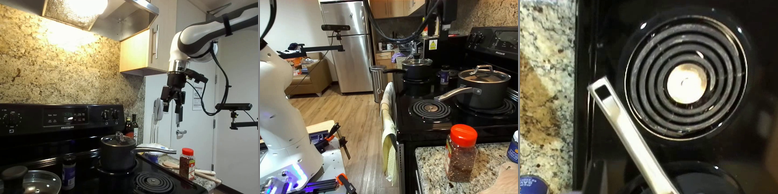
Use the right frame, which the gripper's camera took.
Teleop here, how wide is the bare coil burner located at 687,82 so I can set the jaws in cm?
15.9
